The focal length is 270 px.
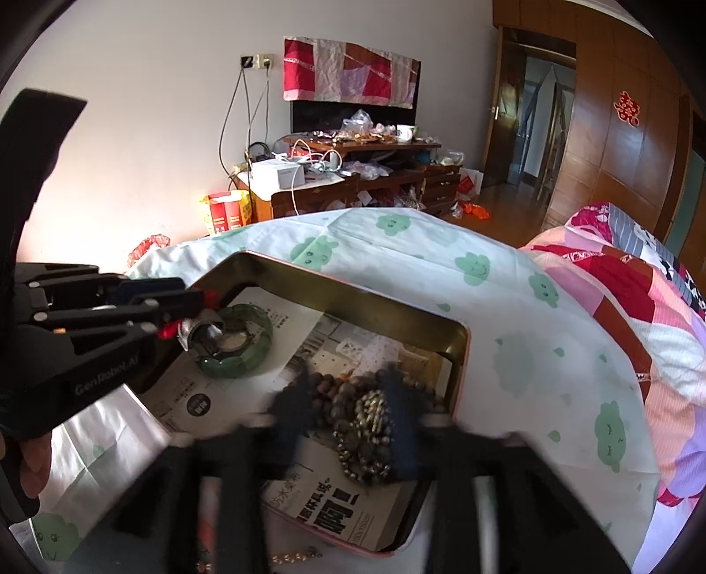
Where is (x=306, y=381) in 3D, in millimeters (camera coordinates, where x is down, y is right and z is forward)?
(31, -15, 100)

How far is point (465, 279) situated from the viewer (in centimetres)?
26.7

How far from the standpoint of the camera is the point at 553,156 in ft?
9.387

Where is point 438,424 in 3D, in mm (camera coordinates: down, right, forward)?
(40, 31, 78)

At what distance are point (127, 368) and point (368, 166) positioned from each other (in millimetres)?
1364

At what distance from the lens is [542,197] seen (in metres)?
2.945

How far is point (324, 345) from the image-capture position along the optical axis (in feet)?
0.669

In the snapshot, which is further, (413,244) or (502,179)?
(502,179)

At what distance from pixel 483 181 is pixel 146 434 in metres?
3.305

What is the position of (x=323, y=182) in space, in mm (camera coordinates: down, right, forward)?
(-495, -89, 1052)

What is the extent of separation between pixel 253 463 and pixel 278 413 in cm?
2.4

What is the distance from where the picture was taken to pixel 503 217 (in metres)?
2.056

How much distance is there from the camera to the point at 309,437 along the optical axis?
0.150m

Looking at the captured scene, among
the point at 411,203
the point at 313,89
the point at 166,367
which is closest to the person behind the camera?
the point at 166,367

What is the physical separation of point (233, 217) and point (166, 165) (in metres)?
0.471

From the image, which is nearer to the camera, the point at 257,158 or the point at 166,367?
the point at 166,367

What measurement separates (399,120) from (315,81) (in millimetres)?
668

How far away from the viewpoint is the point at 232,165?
1.185 meters

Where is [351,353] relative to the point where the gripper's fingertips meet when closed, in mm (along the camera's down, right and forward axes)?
(3, 3, 70)

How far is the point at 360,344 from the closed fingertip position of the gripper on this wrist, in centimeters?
7.7

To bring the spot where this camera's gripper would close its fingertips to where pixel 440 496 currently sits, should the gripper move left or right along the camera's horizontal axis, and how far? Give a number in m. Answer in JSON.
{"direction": "right", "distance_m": 0.022}

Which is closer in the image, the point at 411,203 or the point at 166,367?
the point at 166,367

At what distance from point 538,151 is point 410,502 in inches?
204.73

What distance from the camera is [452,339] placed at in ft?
0.588

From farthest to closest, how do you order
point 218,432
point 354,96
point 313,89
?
point 354,96
point 313,89
point 218,432

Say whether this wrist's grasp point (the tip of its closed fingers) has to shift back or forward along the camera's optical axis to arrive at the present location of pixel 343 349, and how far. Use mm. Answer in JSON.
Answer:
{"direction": "forward", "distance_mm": 73}

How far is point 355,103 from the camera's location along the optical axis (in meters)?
1.207
